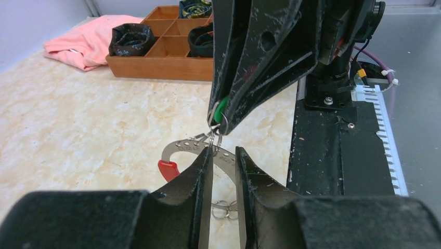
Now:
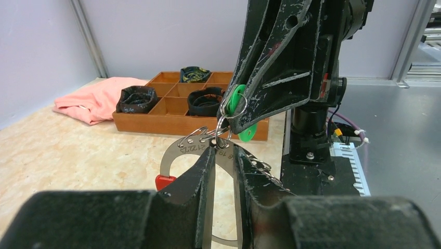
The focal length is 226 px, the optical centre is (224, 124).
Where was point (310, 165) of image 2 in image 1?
[327, 111]
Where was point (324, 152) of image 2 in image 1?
[344, 96]
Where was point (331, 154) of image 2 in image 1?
[353, 99]
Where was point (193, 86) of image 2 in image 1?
[195, 22]
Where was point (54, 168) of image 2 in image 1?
[52, 118]
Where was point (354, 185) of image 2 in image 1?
[377, 133]
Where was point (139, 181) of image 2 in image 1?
[140, 131]
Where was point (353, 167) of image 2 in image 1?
[378, 113]
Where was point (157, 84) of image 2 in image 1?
[154, 21]
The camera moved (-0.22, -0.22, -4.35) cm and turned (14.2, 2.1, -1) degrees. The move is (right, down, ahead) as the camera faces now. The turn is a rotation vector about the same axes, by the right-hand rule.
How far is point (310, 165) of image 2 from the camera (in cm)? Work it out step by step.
Same point in image 1: (327, 111)
Lens distortion: small
Corrected for the turn = (327, 111) rotated by (-14.2, -2.1, 1) degrees = (319, 169)
Disparity in x = 319 - 310 = 9 px, too small to triangulate
Estimated depth ≈ 38.9 cm
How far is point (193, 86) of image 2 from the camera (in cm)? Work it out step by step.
Same point in image 1: (195, 22)
Lens distortion: small
Corrected for the turn = (195, 22) rotated by (-14.2, -2.1, 1) degrees = (190, 83)
Disparity in x = 190 - 193 = -3 px, too small to triangulate
Estimated depth ≈ 60.2 cm
